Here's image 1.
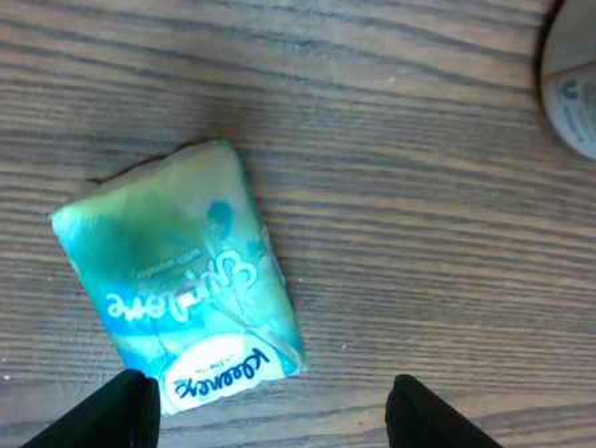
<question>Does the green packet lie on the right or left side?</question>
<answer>Left</answer>
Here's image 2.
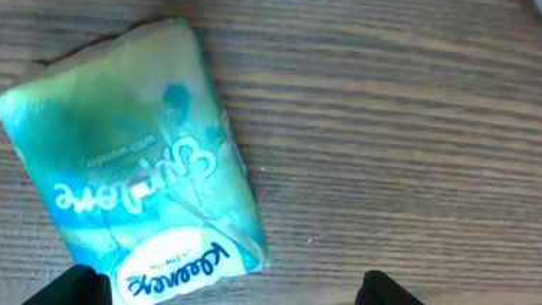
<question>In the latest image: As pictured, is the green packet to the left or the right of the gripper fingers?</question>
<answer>Left</answer>
